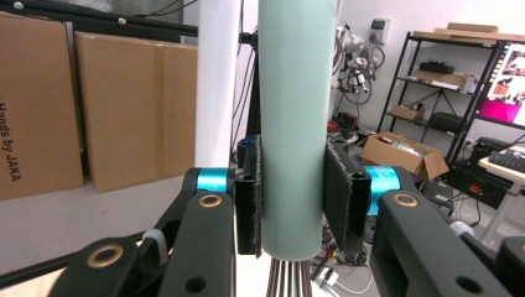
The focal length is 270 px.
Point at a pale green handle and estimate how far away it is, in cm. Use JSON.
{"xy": [291, 124], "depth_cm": 8.7}
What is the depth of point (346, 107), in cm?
354.6
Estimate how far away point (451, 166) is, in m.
2.383
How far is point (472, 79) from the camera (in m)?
2.425
